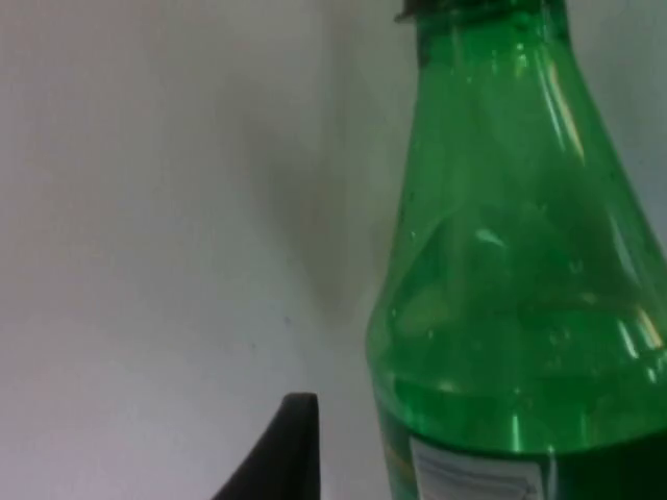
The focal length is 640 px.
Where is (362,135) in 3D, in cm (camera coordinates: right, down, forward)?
(0.6, -2.9, 15.0)

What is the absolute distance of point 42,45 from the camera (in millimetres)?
139

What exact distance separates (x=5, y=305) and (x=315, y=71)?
0.293 feet

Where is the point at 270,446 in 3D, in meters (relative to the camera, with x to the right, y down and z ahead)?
(-0.010, 0.027, 0.095)

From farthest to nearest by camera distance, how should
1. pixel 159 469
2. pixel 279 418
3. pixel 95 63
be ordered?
pixel 159 469
pixel 95 63
pixel 279 418

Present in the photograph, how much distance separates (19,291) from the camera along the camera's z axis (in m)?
0.148

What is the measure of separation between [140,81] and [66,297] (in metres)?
0.052

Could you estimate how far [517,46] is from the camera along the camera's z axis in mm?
146

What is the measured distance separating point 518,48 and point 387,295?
2.54 inches

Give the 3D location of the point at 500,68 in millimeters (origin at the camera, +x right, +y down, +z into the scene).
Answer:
(37, -44, 147)

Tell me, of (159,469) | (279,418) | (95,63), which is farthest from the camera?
(159,469)

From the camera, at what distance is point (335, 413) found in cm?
16.3

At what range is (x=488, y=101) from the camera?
148 millimetres

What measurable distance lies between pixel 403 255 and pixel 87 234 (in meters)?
0.074

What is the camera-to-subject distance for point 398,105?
0.490 feet

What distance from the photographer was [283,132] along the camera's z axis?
0.485 feet

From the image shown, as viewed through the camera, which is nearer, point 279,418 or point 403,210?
point 279,418

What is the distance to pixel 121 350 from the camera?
15.4 cm

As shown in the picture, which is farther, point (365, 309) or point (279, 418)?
point (365, 309)

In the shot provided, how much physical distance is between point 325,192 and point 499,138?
0.042m

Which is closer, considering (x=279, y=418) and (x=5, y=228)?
(x=279, y=418)

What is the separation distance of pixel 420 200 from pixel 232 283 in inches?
1.94

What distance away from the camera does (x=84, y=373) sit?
0.154 meters
